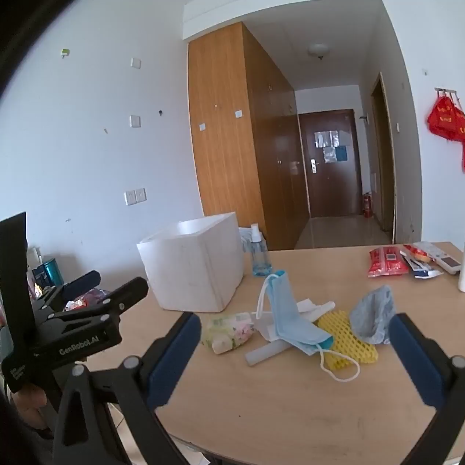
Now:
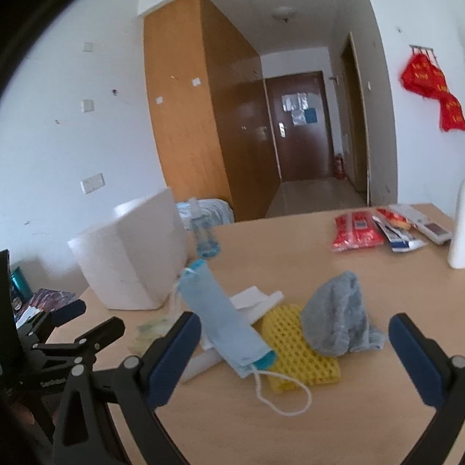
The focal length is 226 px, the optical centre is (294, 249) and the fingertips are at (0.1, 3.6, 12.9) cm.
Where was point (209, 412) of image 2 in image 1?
[276, 385]
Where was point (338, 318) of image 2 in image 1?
[378, 317]
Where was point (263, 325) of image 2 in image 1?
[319, 323]
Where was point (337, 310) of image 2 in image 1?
[377, 311]
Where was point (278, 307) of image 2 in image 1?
[330, 312]
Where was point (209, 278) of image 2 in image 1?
[286, 284]
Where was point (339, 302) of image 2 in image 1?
[378, 305]
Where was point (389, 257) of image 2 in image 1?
[413, 282]
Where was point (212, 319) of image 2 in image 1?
[282, 317]
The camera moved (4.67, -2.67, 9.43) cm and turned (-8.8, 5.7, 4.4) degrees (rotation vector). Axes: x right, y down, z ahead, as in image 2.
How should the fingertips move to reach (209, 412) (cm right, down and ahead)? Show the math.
Match in image 1: (276, 385)
Lens distortion: too large to triangulate
Depth ~ 16.6 cm
Right of the camera ~ -8.3 cm
Down from the camera ~ 16.0 cm
From the fingertips = (right, down, depth) - fingertips = (-8.3, 16.0, 16.6) - (0.1, 3.6, 12.9) = (-8.4, 12.4, 3.7) cm
Between the fingers? no
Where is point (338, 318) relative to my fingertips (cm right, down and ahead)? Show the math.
Match in image 1: (378, 317)
Lens distortion: small
Corrected for the turn = (378, 317) rotated by (8.8, -5.7, -4.4) degrees = (354, 274)
Parallax in y = 274 - 318 = -44 px
Pixels from centre = 274 - 249 = 25 px
Depth = (focal length * move down - pixels from centre * move ahead) / parallax = (226 * (-2.67) - 25 * 9.43) / (-44) = (-603.42 - 235.75) / (-44) = -839.17 / (-44) = 19.1 cm
Right of the camera ~ 4.0 cm
Down from the camera ~ 6.2 cm
From the fingertips = (right, down, depth) - fingertips = (4.0, 6.2, 19.1) - (0.1, 3.6, 12.9) = (3.9, 2.6, 6.2) cm
Between the fingers? no
